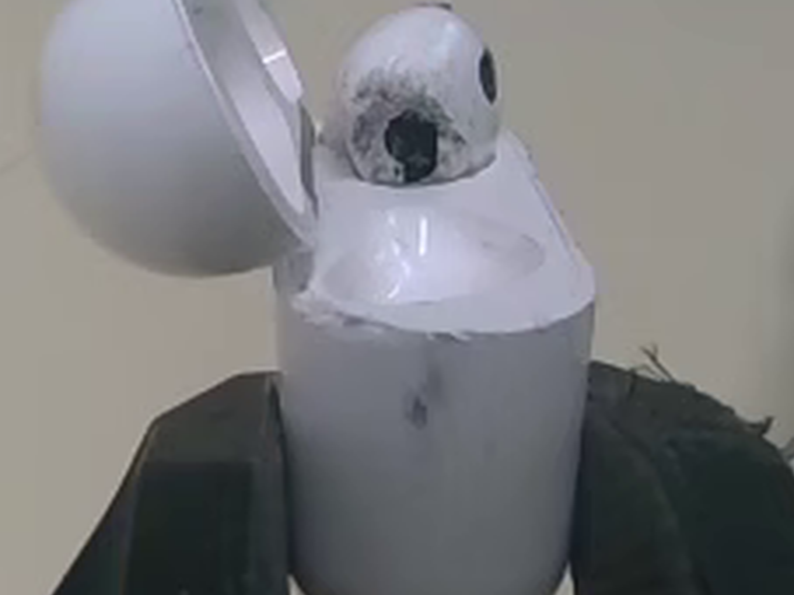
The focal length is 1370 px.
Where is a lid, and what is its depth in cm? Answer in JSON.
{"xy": [180, 92], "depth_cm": 7.9}
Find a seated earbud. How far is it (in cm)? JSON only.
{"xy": [414, 99], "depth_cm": 8.4}
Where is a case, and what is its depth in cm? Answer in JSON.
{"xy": [421, 400], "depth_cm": 8.0}
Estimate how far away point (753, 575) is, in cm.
6.9
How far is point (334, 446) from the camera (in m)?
0.08
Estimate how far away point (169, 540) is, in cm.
7.2
